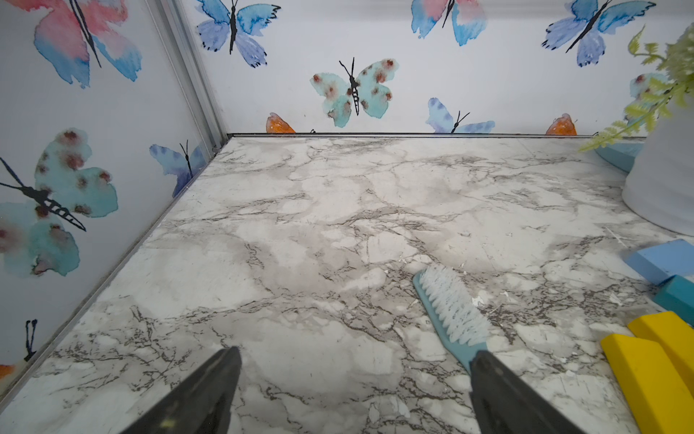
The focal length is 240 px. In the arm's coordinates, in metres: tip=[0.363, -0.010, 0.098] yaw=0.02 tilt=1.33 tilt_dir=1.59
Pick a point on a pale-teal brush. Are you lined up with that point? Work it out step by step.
Pale-teal brush: at (451, 307)
Spot straight below the gripper: (350, 424)
Gap right in the image ≈ 0.080 m
Gap up in the image ≈ 0.067 m
Image right, in the arm's axes = (cos(yaw), sin(yaw)) = (cos(0.02), sin(0.02)) = (1.000, 0.020)
Image up, in the arm's axes = (-sin(yaw), cos(yaw)) = (-0.020, 1.000)
Move = gap right · image right + gap up · image up = 0.080 · (1.000, 0.020) + 0.067 · (-0.020, 1.000) = (0.079, 0.069) m
New position = tip + move = (0.363, -0.010) + (0.079, 0.069) = (0.442, 0.059) m
Length of the move = √(0.079² + 0.069²) = 0.105 m
Lined up (within 0.02 m)? 0.105 ≥ 0.02, so no
